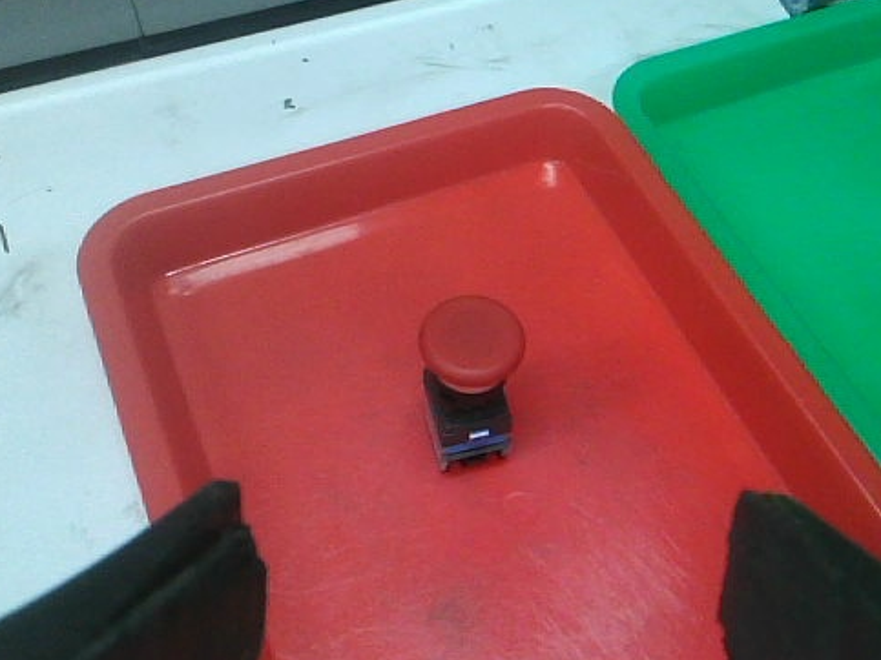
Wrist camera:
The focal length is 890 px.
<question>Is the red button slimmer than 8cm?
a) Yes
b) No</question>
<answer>a)</answer>
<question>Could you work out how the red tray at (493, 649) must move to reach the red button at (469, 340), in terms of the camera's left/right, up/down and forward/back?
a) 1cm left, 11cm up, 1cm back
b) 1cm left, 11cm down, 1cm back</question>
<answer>a)</answer>
